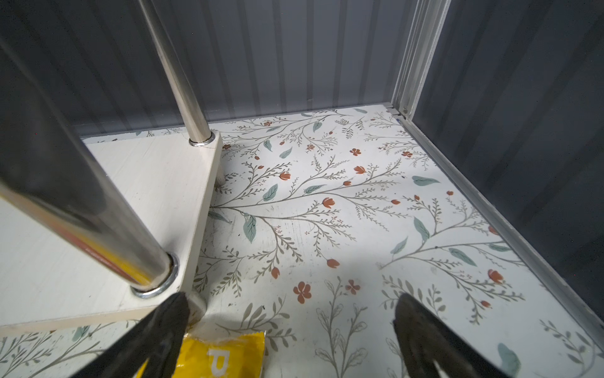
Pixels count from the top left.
How does the arm need to move the fingertips, in the gripper frame, to reach the end yellow bag seen at (x=229, y=357)? Report lengths in centimetres. A rough figure will do.
4 to the left, 8 down, 2 forward
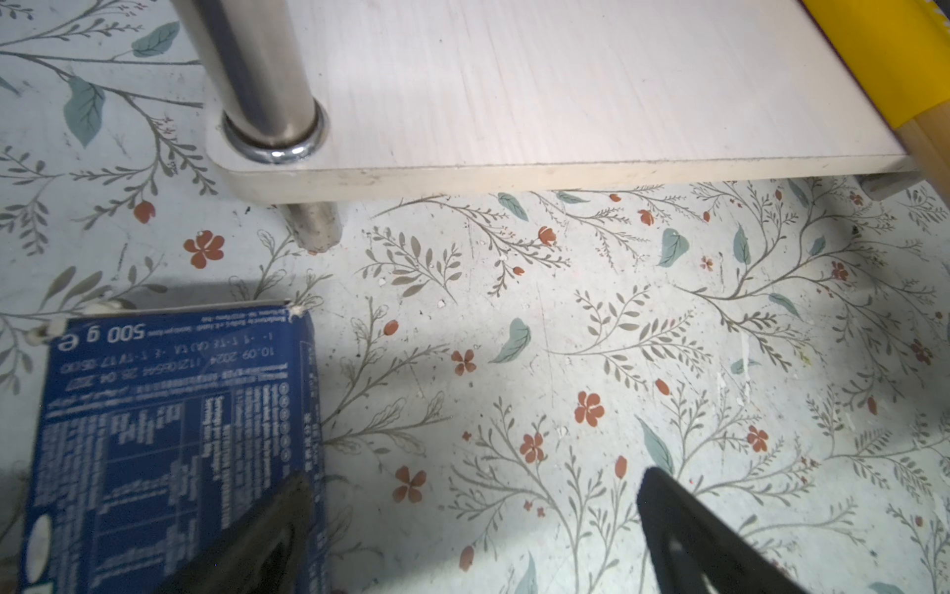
How does the arm need to move the fingertips, in the gripper frame, to reach the narrow blue box seen at (x=179, y=413)? Report lengths in centimetres. A rough figure will do.
9 to the left, 1 up, 1 forward
